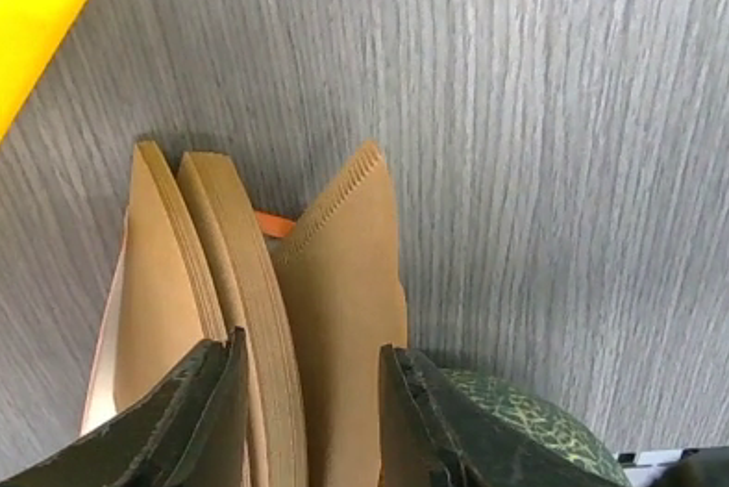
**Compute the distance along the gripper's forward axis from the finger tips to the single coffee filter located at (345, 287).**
About 2.3 cm along the axis.

